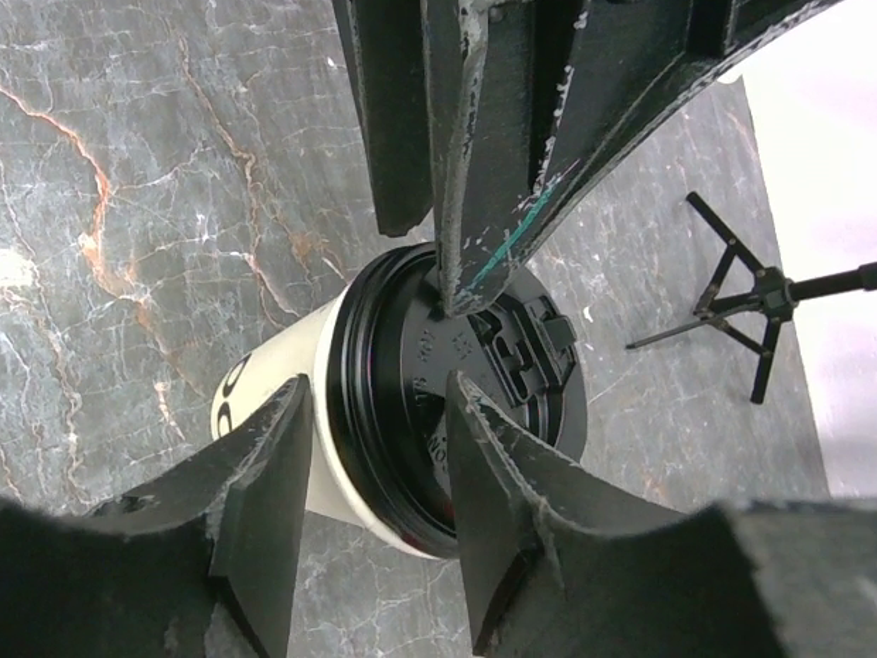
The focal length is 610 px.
Distance from the fingertips to the black lid at pixel (402, 345): 0.014 meters.
